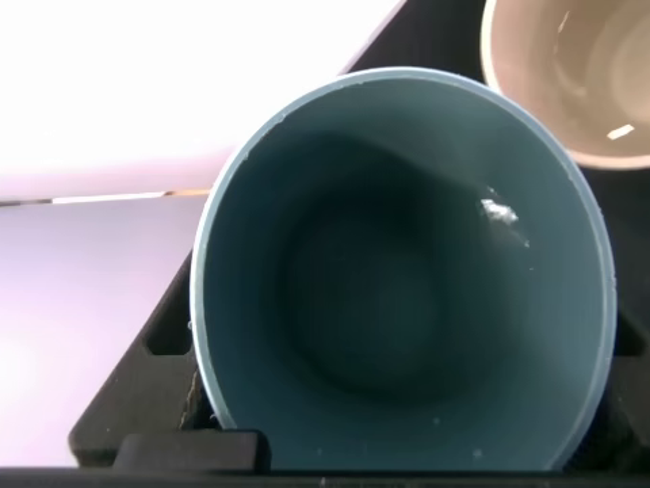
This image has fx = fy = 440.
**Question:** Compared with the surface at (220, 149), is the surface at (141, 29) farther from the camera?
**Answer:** no

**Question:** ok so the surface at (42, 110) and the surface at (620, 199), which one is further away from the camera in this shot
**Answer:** the surface at (42, 110)

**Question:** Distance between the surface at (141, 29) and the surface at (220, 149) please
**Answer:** 122 mm

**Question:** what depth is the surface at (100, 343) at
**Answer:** 331 mm

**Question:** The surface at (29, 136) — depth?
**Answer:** 291 mm

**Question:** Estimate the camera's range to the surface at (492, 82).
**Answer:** 135 mm

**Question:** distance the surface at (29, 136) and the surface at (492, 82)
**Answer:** 294 mm

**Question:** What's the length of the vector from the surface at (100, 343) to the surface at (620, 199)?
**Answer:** 346 mm

